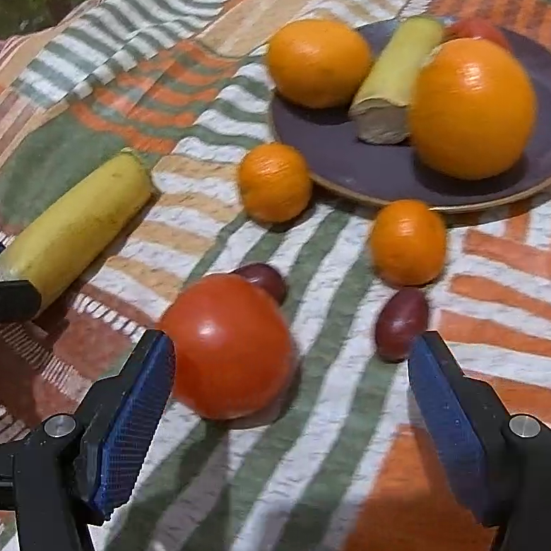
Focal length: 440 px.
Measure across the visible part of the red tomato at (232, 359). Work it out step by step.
Actual size ≈ 5.0 cm
Edge pixels: (209, 275), (248, 417)
Size in the image = √((248 - 209)² + (417 - 275)²) = 147 px
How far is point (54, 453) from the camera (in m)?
0.065
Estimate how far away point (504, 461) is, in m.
0.065
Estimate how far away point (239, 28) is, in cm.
34.7
